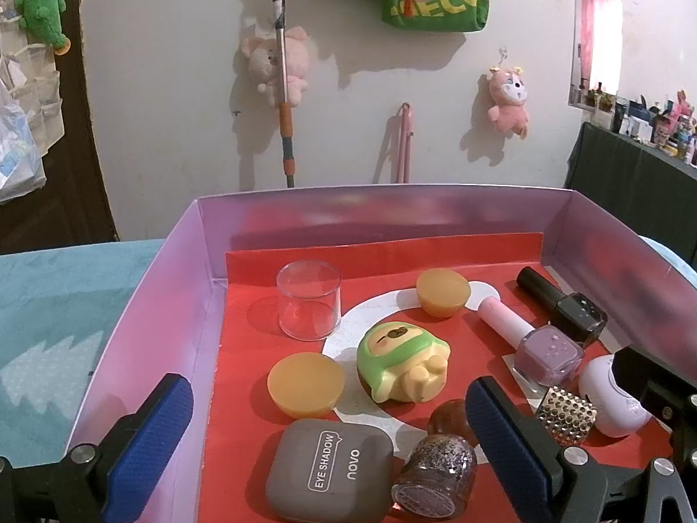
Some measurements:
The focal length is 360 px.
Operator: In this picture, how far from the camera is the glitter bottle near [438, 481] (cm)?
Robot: Estimated at 11.2 cm.
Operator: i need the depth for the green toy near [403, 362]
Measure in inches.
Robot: Somewhere near 6.2 in.
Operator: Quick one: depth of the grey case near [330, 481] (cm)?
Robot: 12.1 cm from the camera.
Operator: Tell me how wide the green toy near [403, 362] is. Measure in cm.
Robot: It's about 4.5 cm across.
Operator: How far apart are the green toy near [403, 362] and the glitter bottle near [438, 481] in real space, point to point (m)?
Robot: Estimated: 0.059 m.
